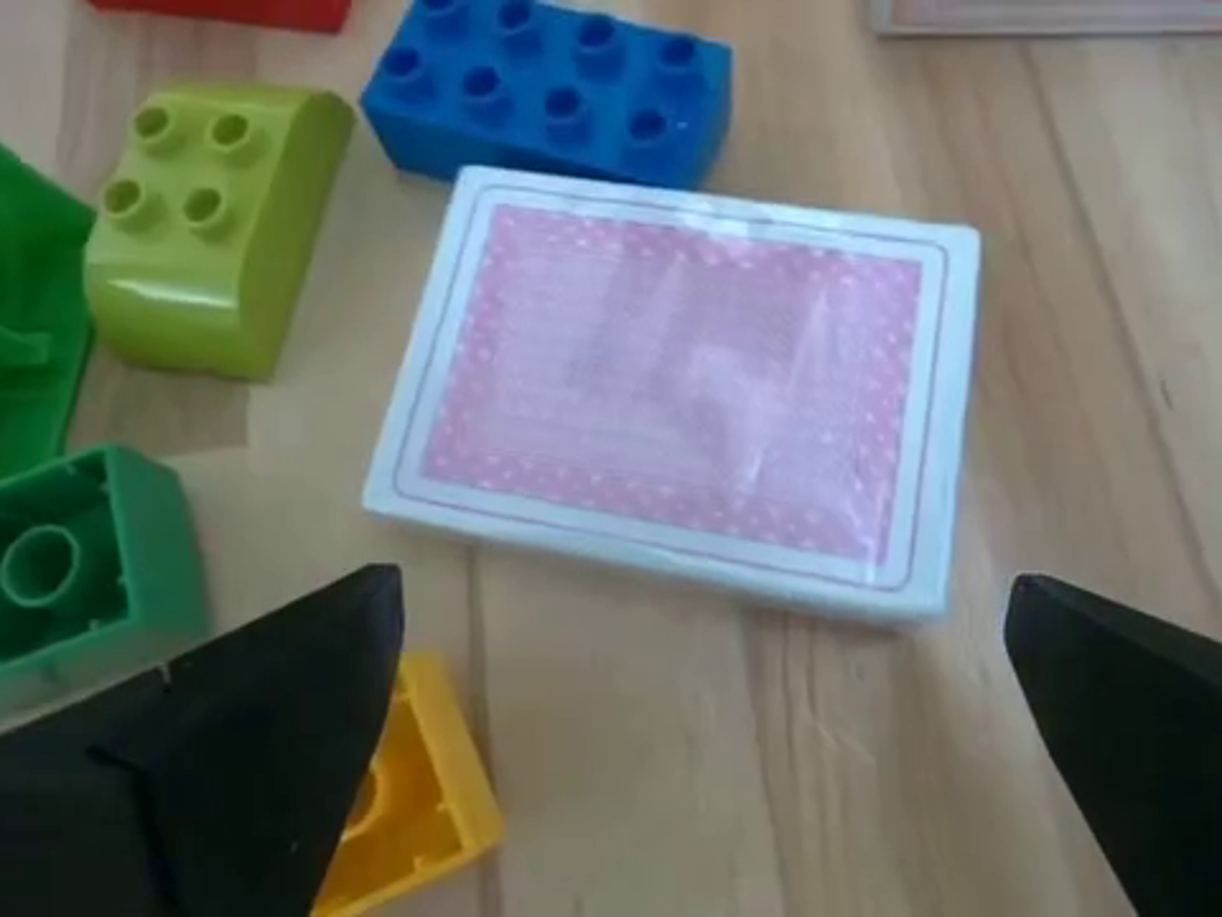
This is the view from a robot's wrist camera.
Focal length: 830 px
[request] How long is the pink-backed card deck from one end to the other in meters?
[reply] It comes to about 0.091 meters.
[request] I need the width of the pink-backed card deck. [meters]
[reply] Something like 0.064 meters.
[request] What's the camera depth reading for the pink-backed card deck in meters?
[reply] About 0.131 meters from the camera.
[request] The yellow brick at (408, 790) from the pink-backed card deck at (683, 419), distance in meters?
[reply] Straight line: 0.069 meters.
